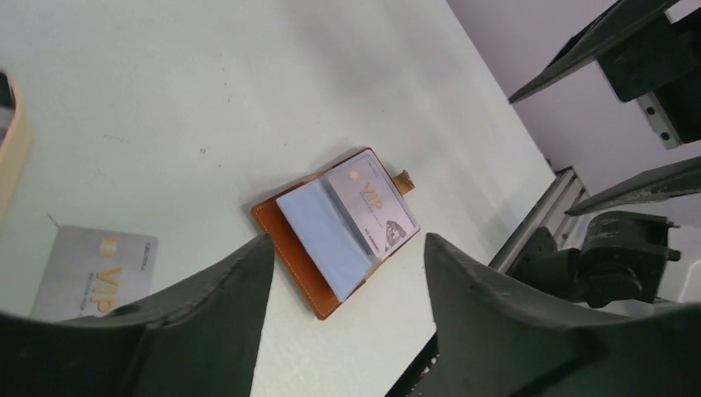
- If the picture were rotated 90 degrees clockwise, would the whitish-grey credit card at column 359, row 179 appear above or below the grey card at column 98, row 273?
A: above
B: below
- B
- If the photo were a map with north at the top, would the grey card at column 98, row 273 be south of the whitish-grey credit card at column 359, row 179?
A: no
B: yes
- B
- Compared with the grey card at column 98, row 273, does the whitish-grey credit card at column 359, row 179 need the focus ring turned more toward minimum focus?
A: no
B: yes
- A
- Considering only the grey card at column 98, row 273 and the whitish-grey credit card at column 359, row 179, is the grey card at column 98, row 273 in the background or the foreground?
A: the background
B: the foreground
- B
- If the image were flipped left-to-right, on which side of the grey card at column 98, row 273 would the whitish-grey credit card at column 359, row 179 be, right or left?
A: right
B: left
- B
